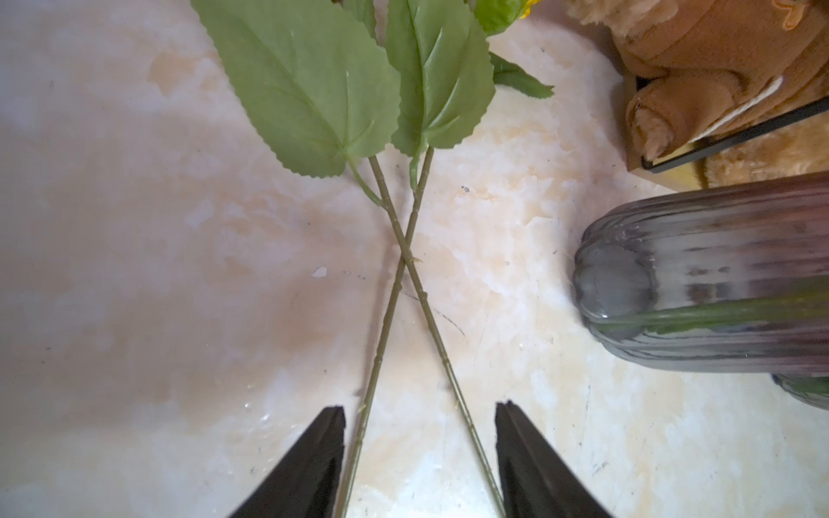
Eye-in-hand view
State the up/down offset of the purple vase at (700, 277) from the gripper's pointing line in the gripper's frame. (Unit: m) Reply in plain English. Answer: Nudge it 0.017 m up.
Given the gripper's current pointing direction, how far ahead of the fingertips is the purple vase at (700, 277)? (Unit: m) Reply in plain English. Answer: 0.057 m from the fingertips.
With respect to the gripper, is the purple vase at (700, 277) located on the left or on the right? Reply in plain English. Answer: Easy: right.
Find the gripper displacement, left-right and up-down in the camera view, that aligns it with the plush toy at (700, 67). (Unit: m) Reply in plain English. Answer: 0.194 m to the right and 0.106 m up in the gripper's own frame.
